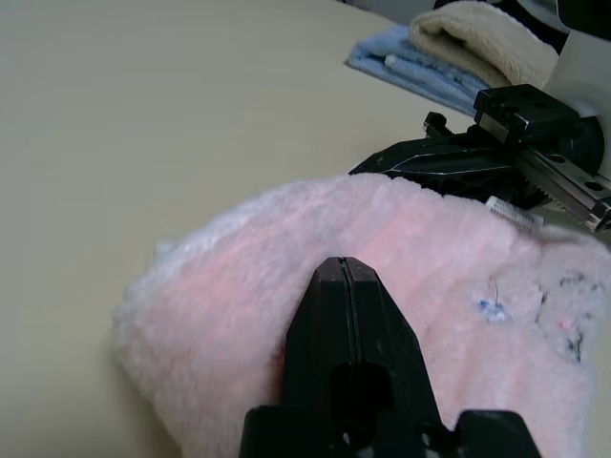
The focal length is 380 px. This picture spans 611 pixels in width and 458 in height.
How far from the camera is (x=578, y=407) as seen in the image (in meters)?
0.093

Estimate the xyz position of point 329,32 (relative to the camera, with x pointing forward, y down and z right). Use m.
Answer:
(0.527, -0.285, 0.035)

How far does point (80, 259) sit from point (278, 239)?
8.8 centimetres

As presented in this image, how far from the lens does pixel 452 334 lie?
0.339 ft

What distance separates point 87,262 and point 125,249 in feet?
0.050

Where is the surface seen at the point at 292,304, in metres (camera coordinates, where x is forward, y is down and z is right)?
(0.102, 0.019, -0.003)

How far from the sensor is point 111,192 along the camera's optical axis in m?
0.183

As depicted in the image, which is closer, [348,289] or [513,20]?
[348,289]

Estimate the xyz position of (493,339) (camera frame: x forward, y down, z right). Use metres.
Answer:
(0.104, 0.029, 0.052)

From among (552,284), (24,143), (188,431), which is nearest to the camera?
(188,431)

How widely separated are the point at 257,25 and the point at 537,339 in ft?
1.610

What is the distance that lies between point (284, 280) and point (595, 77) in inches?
6.99

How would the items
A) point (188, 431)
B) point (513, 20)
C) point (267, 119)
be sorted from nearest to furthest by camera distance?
point (188, 431) < point (267, 119) < point (513, 20)

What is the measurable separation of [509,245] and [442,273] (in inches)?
1.50

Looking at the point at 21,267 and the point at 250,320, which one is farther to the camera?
the point at 21,267

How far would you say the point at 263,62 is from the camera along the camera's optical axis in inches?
14.73

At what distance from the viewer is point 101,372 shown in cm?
11.8

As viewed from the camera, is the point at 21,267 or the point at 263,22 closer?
the point at 21,267

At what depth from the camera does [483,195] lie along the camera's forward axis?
188 mm

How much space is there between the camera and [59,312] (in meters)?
0.131

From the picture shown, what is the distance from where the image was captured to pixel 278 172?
22.7 cm

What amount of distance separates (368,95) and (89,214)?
282mm

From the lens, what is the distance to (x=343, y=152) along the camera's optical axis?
0.265 metres
